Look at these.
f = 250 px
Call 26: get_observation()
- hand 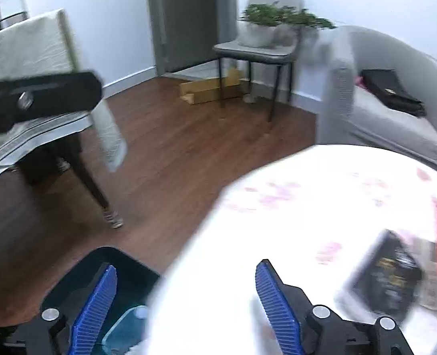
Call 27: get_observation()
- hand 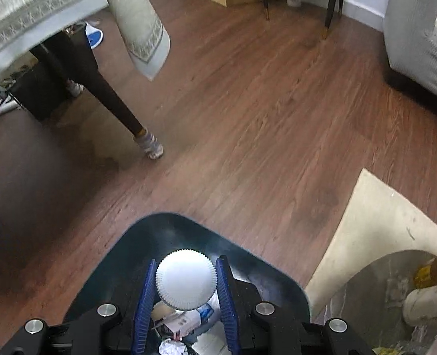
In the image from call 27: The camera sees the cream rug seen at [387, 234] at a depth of 19.2 inches.
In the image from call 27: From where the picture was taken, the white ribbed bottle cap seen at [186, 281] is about 4.1 inches away.
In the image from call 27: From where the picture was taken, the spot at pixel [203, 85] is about 30.5 inches away.
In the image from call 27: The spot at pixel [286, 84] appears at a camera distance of 29.7 inches.
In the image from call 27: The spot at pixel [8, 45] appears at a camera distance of 7.3 inches.
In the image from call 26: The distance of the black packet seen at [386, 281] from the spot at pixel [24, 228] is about 44.7 inches.
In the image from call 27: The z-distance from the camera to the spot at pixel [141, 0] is 10.4 inches.
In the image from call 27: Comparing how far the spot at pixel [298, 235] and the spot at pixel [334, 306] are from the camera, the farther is the spot at pixel [298, 235].
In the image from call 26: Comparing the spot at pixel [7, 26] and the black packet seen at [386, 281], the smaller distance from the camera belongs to the black packet seen at [386, 281].
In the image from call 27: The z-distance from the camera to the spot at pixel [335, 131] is 25.5 inches.
